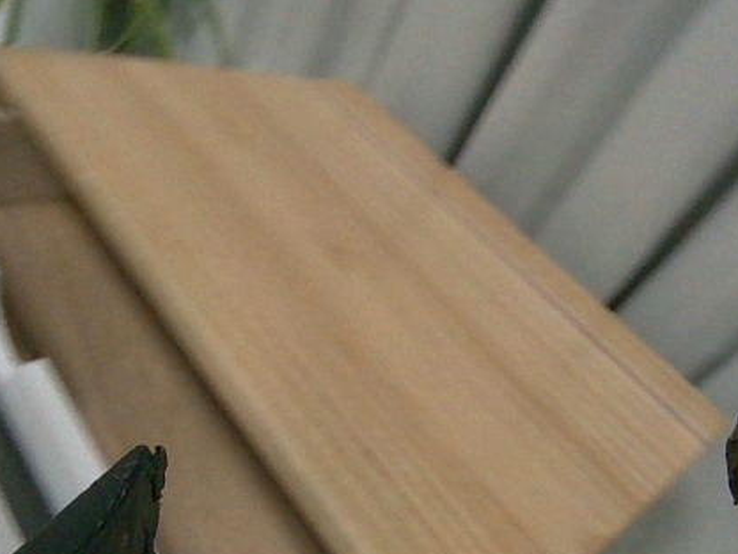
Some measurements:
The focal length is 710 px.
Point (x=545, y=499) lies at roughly 27 cm from the camera.
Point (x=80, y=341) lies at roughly 31 cm from the camera.
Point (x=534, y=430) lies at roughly 30 cm from the camera.
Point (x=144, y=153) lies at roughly 34 cm from the camera.
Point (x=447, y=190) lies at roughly 47 cm from the camera.
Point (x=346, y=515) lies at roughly 22 cm from the camera.
